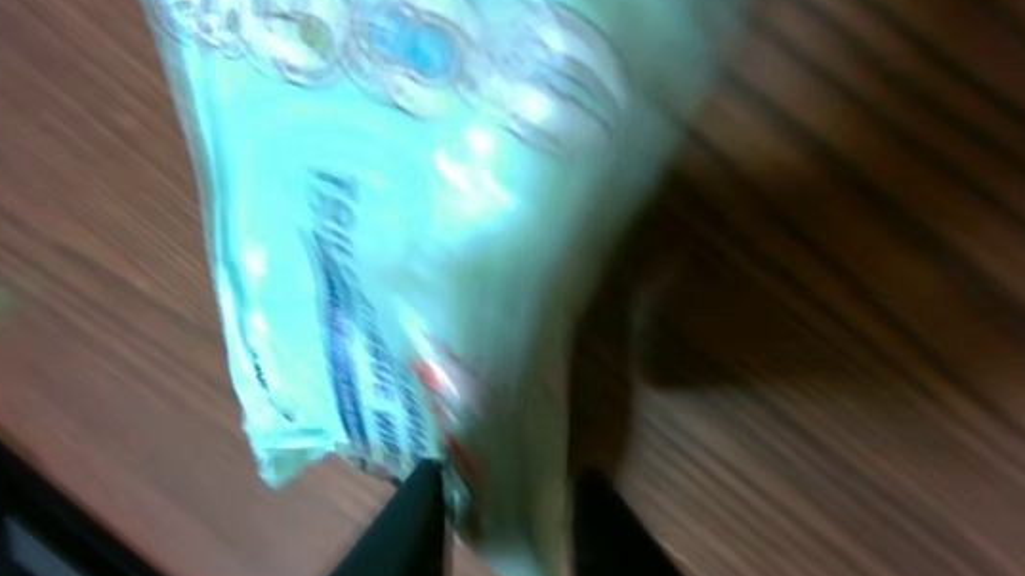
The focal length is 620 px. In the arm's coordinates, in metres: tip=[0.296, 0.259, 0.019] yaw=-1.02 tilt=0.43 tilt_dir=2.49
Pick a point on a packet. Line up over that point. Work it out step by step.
Packet: pixel (438, 77)
Where the gripper would land: (570, 385)
Error right in the image ≈ -0.010 m
Error up in the image ≈ 0.062 m
Image right, in the arm's axes = (cos(yaw), sin(yaw)) = (cos(-1.02), sin(-1.02)) = (0.523, -0.852)
Image up, in the arm's axes = (-sin(yaw), cos(yaw)) = (0.852, 0.523)
Move = error right · image right + error up · image up = -0.010 · (0.523, -0.852) + 0.062 · (0.852, 0.523) = (0.048, 0.041) m
New position = tip + move = (0.296, 0.259) + (0.048, 0.041) = (0.344, 0.300) m
Distance to move = √(0.048² + 0.041²) = 0.063 m
Lined up before the move (within 0.02 m)? 0.063 ≥ 0.02, so no
